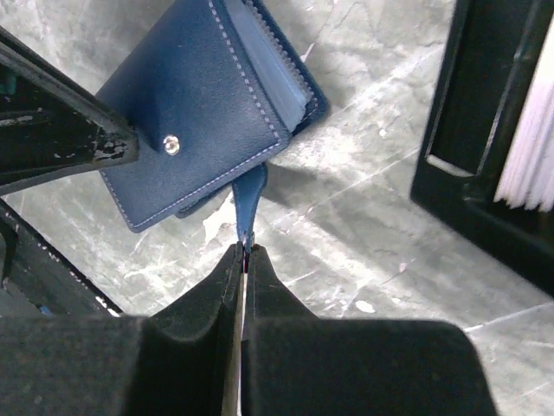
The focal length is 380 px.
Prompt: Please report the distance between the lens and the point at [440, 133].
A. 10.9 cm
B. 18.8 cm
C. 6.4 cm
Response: A

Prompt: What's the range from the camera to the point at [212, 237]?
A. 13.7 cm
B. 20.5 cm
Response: B

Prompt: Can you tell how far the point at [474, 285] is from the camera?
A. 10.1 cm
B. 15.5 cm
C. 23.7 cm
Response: B

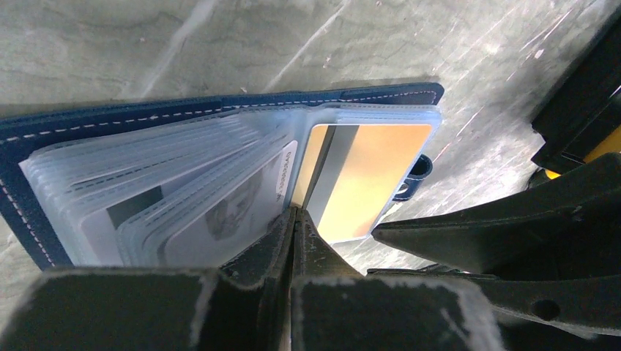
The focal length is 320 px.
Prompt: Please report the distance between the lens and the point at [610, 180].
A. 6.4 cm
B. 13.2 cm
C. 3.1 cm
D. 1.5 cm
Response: B

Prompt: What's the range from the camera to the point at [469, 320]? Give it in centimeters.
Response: 3.1 cm

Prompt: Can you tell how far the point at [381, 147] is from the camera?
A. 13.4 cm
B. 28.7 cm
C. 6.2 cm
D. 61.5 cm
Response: A

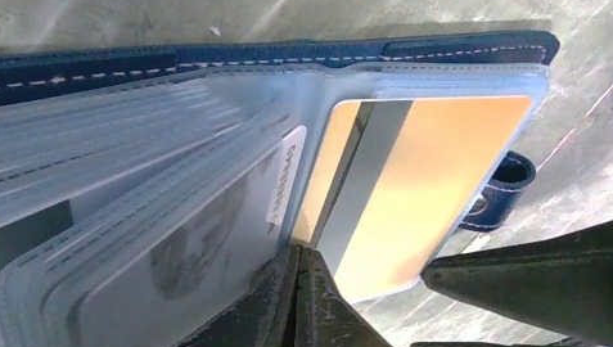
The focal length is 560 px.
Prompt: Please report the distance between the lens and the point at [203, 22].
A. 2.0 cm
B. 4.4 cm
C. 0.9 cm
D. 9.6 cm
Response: D

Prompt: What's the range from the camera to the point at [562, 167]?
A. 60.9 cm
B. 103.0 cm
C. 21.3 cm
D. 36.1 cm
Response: C

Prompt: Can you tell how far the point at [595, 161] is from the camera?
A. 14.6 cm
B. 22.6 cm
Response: B

